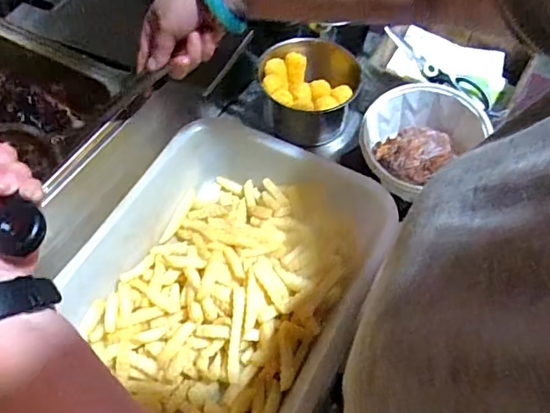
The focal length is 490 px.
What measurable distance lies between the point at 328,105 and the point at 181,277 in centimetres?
31.4

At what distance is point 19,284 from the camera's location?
29.1cm

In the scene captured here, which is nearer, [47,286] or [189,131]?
[47,286]

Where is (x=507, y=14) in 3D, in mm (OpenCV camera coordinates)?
(153, -126, 321)

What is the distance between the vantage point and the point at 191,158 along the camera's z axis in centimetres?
63.5

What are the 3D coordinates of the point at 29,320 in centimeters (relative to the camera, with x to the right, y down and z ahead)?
(-14.1, 6.5, 28.2)

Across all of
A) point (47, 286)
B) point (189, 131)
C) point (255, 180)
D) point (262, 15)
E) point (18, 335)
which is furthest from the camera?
point (255, 180)

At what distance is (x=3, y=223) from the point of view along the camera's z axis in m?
0.295

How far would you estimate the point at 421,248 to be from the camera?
289mm

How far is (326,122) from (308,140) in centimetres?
3.7

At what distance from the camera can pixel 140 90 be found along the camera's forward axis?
0.531 meters

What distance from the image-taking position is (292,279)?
55.6 centimetres

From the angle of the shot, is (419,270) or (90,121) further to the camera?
(90,121)

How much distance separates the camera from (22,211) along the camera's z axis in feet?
0.978

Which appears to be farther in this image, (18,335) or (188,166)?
(188,166)

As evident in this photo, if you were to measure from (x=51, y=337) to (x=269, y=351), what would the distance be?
0.931 ft

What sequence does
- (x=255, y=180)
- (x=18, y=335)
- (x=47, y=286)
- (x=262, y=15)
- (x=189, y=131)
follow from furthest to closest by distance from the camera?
(x=255, y=180) → (x=189, y=131) → (x=262, y=15) → (x=47, y=286) → (x=18, y=335)

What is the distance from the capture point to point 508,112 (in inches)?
25.35

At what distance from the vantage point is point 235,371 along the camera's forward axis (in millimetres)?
513

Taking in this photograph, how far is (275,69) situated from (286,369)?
0.426m

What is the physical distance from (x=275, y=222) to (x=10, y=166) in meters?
0.345

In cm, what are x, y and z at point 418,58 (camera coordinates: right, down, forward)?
(21.3, -21.9, 72.5)

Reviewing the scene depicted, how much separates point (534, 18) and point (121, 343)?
1.586 ft
